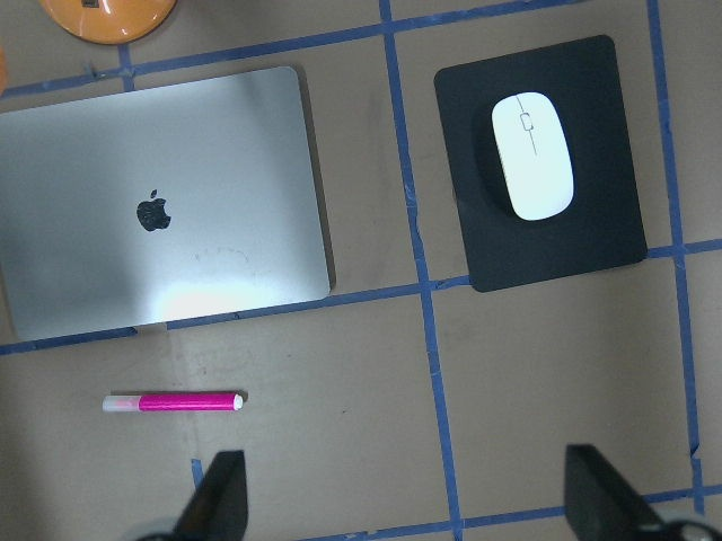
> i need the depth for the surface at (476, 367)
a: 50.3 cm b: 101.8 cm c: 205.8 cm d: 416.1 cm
a
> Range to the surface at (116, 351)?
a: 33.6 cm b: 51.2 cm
b
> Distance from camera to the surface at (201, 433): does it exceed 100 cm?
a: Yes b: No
b
